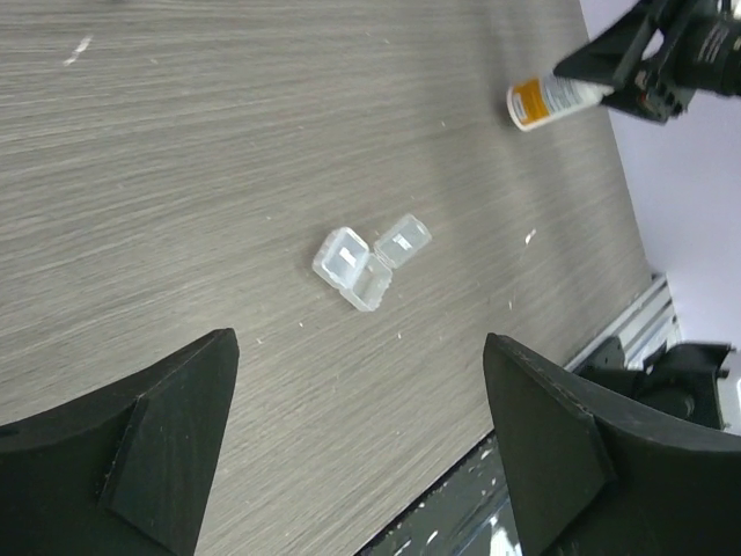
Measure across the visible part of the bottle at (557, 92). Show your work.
Physical size: about 4.4 cm
Opposite edges: (550, 74), (566, 114)
Apparent size = sqrt((566 - 550)^2 + (114 - 74)^2) = 43 px
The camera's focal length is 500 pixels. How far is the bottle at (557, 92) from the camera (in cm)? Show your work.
Depth = focal length * physical size / apparent size = 500 * 4.4 / 43 = 51.2 cm
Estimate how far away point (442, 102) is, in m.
0.487
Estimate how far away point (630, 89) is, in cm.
44.9
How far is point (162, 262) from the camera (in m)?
0.302
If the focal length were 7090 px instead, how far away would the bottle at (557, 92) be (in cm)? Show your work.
Depth = focal length * physical size / apparent size = 7090 * 4.4 / 43 = 725.5 cm
